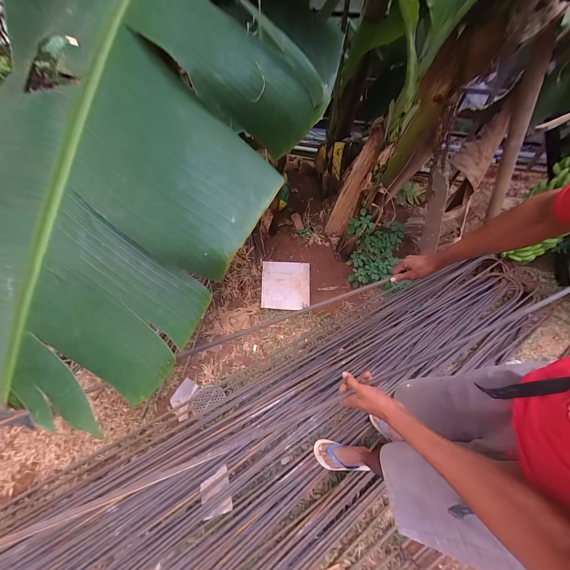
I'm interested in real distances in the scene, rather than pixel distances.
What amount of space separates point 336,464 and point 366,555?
1.066 ft

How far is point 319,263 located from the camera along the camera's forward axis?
65.78 inches

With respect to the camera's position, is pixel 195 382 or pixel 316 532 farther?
pixel 195 382

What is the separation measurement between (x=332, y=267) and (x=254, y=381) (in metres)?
0.87

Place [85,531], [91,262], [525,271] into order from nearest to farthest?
[91,262] < [85,531] < [525,271]

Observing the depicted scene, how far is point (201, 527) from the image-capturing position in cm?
98.5

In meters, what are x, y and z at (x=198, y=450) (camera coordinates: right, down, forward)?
(-0.387, 0.737, 1.113)

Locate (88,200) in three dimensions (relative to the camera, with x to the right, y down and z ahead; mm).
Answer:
(-221, -95, 281)

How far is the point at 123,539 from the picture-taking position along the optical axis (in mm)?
956

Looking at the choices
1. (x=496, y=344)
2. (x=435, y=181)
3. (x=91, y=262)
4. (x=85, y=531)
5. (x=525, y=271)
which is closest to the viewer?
(x=91, y=262)

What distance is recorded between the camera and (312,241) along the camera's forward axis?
5.631 ft

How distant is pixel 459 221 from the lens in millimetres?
1740

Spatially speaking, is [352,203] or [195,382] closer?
[195,382]

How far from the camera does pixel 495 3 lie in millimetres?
905

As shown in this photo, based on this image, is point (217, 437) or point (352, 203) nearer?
point (217, 437)

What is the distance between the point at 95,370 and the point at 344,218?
151.1cm

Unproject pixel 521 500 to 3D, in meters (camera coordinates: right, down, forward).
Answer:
(0.292, 0.266, 0.308)

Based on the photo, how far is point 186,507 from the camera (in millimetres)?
1014

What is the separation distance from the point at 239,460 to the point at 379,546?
0.66 metres

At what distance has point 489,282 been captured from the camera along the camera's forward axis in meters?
1.71

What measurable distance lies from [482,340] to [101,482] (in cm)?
210.7

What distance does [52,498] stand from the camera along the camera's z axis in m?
1.02

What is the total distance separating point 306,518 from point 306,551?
3.70 inches
